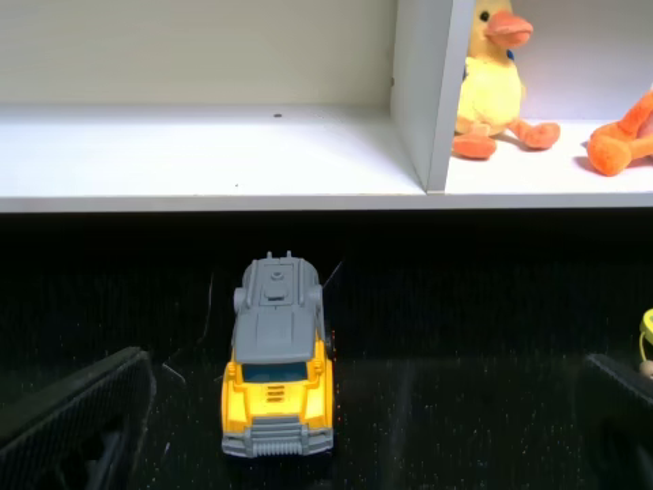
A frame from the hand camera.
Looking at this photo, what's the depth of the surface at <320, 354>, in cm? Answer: roughly 22.5 cm
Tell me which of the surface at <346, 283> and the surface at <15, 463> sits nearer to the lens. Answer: the surface at <15, 463>
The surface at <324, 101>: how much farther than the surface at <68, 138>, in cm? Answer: roughly 6.6 cm
